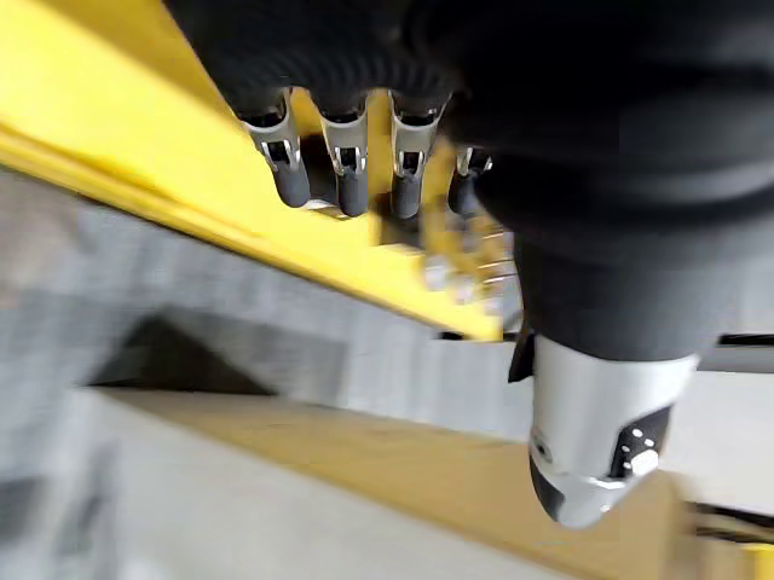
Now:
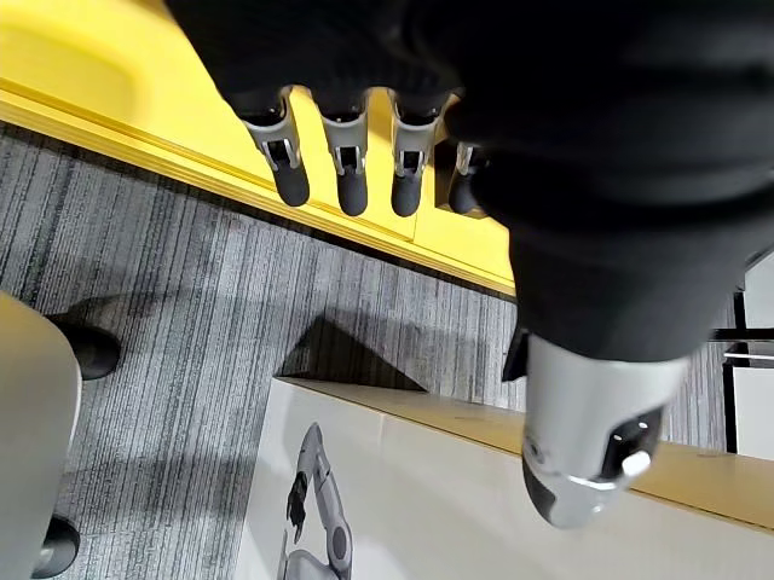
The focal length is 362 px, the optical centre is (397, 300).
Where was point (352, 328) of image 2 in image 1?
[195, 329]
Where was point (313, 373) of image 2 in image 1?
[140, 380]
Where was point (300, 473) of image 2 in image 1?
[95, 499]
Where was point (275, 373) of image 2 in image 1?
[81, 382]
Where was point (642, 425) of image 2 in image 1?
on the gripper
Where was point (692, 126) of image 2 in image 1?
on the gripper
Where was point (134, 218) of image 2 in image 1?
out of view
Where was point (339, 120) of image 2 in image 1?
on the gripper
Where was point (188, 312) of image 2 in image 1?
out of view
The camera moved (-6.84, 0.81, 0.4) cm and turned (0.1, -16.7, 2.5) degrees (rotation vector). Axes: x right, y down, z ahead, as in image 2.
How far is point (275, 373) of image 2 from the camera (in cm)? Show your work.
In image 1: (81, 382)
Lens distortion: small
With the camera's turn undone = (81, 382) rotated by (-0.1, 16.7, -2.5) degrees = (236, 378)
Disparity in x = 236 - 275 = -39 px
Pixels from centre = 236 - 397 = -161 px
Depth = (focal length · move right - pixels from centre · move ahead) / disparity = (362 · (-6.84) - (-161) · 0.4) / (-39) = (-2476.08 - (-64.4)) / (-39) = -2411.68 / (-39) = 61.8 cm
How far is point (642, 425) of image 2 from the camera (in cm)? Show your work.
In image 1: it moves with the camera, so can't triangulate
Depth by eye ≈ 9.1 cm
